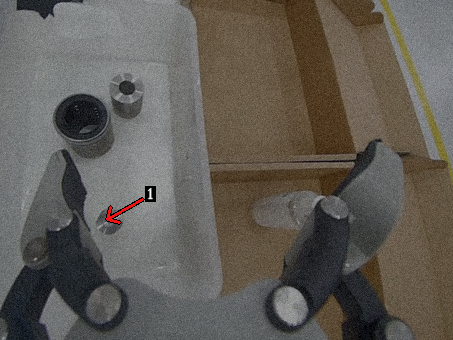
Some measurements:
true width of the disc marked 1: 25 mm
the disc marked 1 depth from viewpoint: 237 mm
